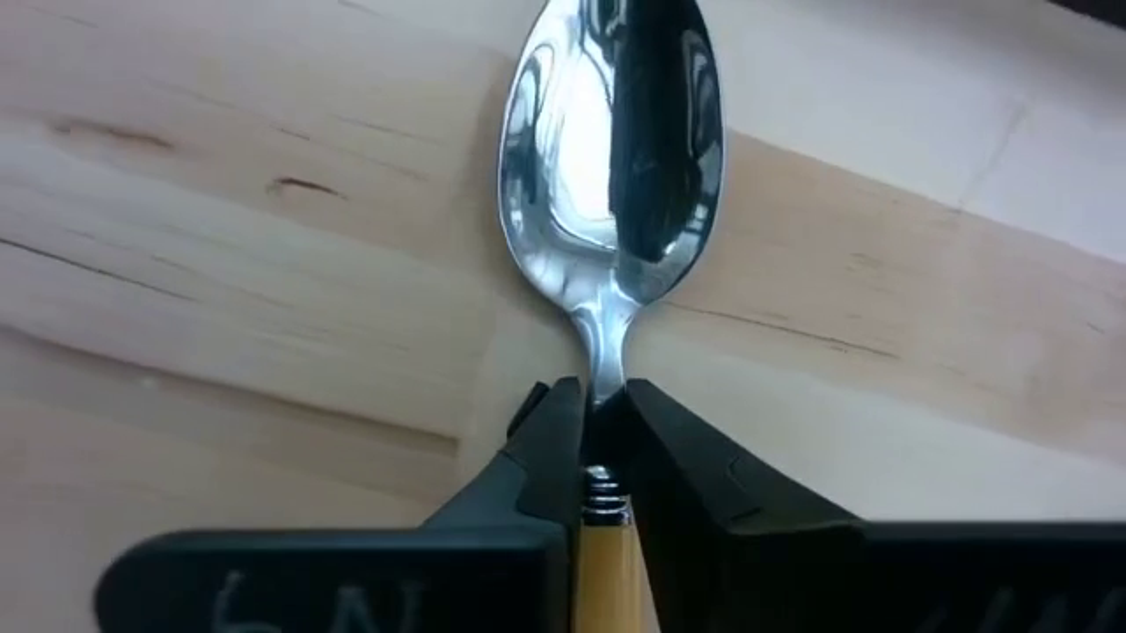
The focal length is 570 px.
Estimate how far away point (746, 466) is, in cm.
7.2
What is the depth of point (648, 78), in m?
0.10
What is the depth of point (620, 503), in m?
0.10
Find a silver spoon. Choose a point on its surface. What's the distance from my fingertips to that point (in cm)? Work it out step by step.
Where the fingertips would meet: pixel (615, 408), depth ≈ 10.9 cm
Silver spoon: pixel (611, 138), depth ≈ 10.4 cm
Forward = object depth - fingertip depth = 10.4 - 10.9 = -0.5 cm
Right of the fingertips ≈ -0.1 cm
Down from the fingertips ≈ -5.0 cm
Straight-line distance = sqrt(forward^2 + right^2 + down^2) = sqrt((-0.5)^2 + (-0.1)^2 + (-5.0)^2) = 5.0 cm
